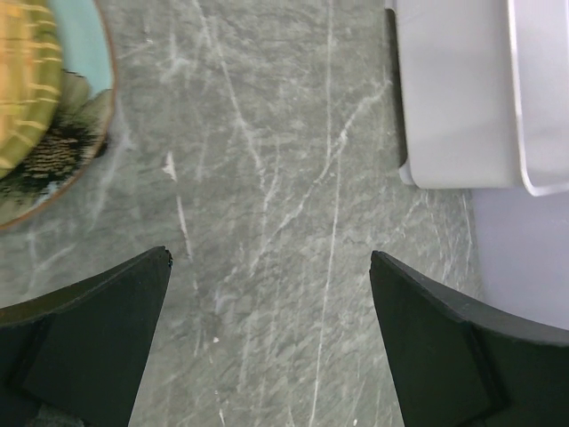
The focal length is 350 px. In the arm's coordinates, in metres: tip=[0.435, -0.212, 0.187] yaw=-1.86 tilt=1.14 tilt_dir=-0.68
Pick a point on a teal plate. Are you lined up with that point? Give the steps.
Teal plate: pixel (74, 138)
Where the gripper would land if it went straight down: (141, 255)
Error right in the picture ≈ -0.061 m
Error up in the picture ≈ 0.066 m
Picture right, in the arm's axes = (cos(yaw), sin(yaw)) = (cos(-1.86), sin(-1.86)) = (-0.285, -0.958)
Picture up, in the arm's axes = (-sin(yaw), cos(yaw)) = (0.958, -0.285)
Move = error right * picture right + error up * picture up = -0.061 * (-0.285, -0.958) + 0.066 * (0.958, -0.285) = (0.081, 0.040) m
Target = tip + move = (0.435, -0.212) + (0.081, 0.040) = (0.516, -0.172) m
Length of the move = sqrt(0.081^2 + 0.040^2) = 0.090 m
Lined up (within 0.02 m)? 0.090 >= 0.02, so no
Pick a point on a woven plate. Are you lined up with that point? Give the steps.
Woven plate: pixel (30, 49)
Where the gripper would land if it went straight down: (141, 255)
Error right in the picture ≈ -0.086 m
Error up in the picture ≈ 0.106 m
Picture right, in the arm's axes = (cos(yaw), sin(yaw)) = (cos(-1.86), sin(-1.86)) = (-0.285, -0.958)
Picture up, in the arm's axes = (-sin(yaw), cos(yaw)) = (0.958, -0.285)
Move = error right * picture right + error up * picture up = -0.086 * (-0.285, -0.958) + 0.106 * (0.958, -0.285) = (0.126, 0.052) m
Target = tip + move = (0.435, -0.212) + (0.126, 0.052) = (0.561, -0.160) m
Length of the move = sqrt(0.126^2 + 0.052^2) = 0.136 m
Lined up (within 0.02 m)? 0.136 >= 0.02, so no
